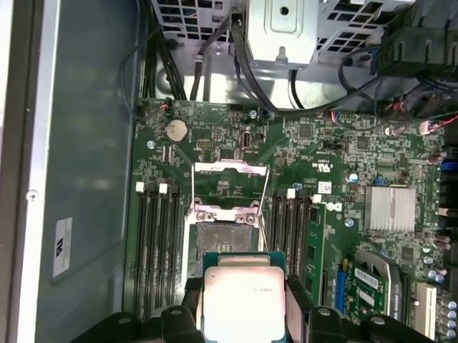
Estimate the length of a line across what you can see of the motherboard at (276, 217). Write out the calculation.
Actual span ≈ 30.3 cm
Endpoints: (129, 208), (439, 229)
Span in pixels = √((439 − 129)² + (229 − 208)²) = 311 px
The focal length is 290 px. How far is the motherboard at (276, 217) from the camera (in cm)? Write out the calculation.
Depth = focal length × actual span ÷ span in pixels = 290 × 30.3 ÷ 311 = 28.3 cm
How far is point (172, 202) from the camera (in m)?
0.26
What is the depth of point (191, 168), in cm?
26.9
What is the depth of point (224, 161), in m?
0.21
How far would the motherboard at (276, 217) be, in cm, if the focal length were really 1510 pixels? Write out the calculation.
Depth = focal length × actual span ÷ span in pixels = 1510 × 30.3 ÷ 311 = 147.1 cm
